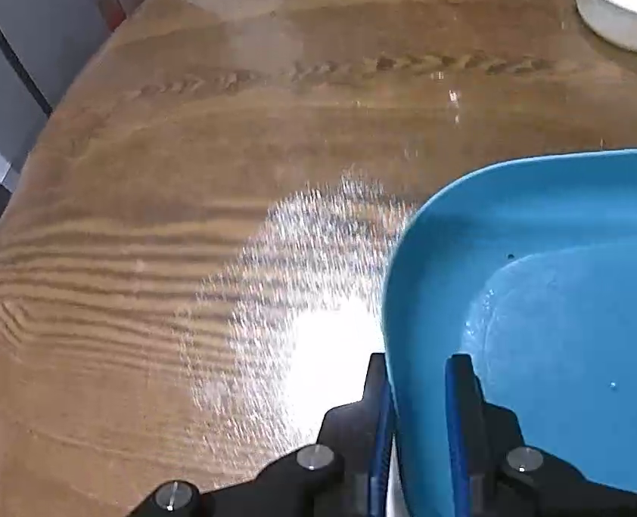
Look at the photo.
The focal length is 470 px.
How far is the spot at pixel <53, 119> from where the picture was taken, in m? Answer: Its depth is about 0.348 m.
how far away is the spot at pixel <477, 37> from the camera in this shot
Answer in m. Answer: Looks like 0.276 m.
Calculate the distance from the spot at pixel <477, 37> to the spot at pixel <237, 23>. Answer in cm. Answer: Estimated: 19.4 cm.
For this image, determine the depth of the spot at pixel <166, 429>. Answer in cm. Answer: 19.4 cm.
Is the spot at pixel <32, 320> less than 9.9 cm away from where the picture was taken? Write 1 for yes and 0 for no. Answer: 0
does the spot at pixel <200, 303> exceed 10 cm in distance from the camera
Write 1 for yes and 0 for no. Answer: 1
